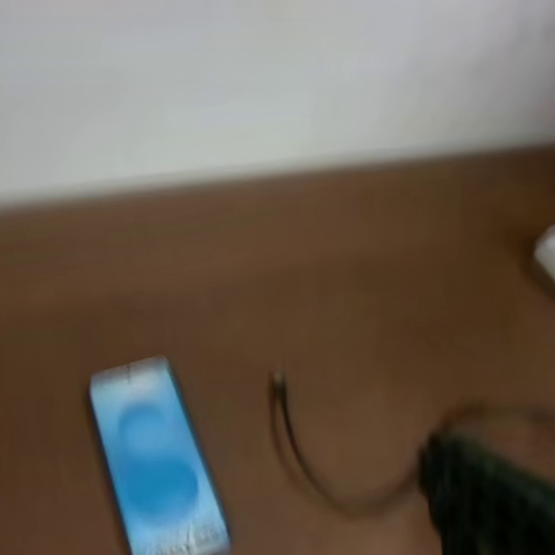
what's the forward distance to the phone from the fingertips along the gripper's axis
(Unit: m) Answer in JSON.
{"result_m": 0.228}
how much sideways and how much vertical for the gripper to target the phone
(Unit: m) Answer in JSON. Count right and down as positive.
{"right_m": -0.036, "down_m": 0.252}
